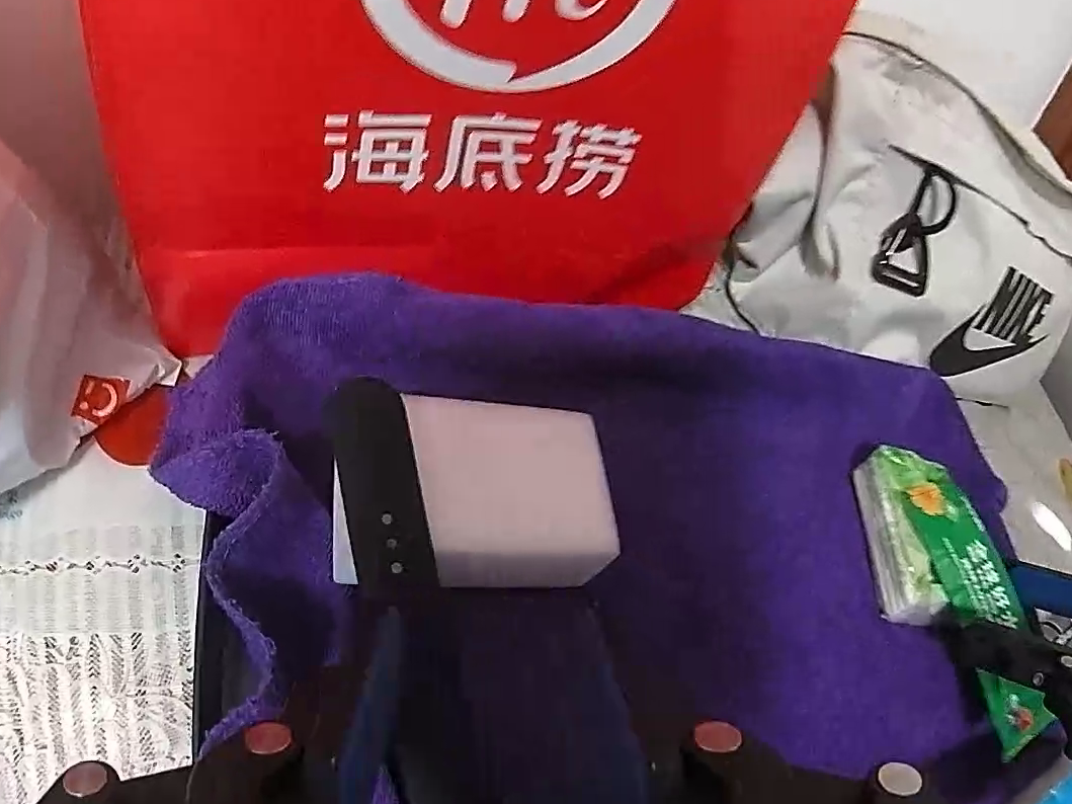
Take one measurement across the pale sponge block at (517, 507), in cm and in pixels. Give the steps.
Physical span ≈ 5.5 cm
Endpoints: (497, 404), (534, 587)
Apparent span = sqrt((534 - 497)^2 + (587 - 404)^2) = 187 px
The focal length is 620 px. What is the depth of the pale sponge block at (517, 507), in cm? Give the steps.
Depth = focal length * physical span / apparent span = 620 * 5.5 / 187 = 18.2 cm
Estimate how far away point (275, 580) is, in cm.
15.4
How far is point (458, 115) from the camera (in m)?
0.155
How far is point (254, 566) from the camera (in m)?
0.149
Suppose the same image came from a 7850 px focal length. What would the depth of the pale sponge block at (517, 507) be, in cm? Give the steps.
Depth = focal length * physical span / apparent span = 7850 * 5.5 / 187 = 230.9 cm
